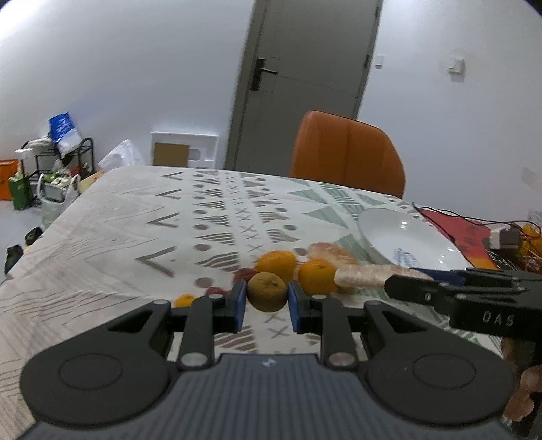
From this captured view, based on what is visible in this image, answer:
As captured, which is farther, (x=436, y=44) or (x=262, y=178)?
(x=436, y=44)

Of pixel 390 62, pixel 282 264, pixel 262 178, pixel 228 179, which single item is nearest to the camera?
pixel 282 264

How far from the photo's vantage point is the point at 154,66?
49.74 inches

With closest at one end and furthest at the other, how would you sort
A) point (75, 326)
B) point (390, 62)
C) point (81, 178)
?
point (75, 326), point (390, 62), point (81, 178)

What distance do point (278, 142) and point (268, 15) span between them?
3.038 feet

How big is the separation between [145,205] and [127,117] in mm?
1484

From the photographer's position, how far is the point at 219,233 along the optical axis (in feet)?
1.04

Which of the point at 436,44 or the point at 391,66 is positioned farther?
the point at 391,66

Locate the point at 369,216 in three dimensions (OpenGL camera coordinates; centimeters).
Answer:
(16.4, 1.6, -38.6)

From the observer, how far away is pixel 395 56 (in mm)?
1185

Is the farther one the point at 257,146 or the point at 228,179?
the point at 257,146

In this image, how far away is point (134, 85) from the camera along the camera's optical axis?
1.30 meters

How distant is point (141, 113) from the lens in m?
1.41

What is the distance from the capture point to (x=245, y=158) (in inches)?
67.63

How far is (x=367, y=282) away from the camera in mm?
178

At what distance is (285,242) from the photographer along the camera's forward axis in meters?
0.33

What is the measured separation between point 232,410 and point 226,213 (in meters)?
0.33

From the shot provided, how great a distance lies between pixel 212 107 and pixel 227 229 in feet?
4.72

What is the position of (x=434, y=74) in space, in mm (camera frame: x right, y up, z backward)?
(857, 782, -908)

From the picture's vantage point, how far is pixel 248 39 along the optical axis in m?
1.28

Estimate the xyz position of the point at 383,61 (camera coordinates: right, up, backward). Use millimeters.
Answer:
(780, 1117, -1305)

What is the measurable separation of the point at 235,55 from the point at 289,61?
358mm

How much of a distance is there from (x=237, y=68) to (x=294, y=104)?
1.519 ft
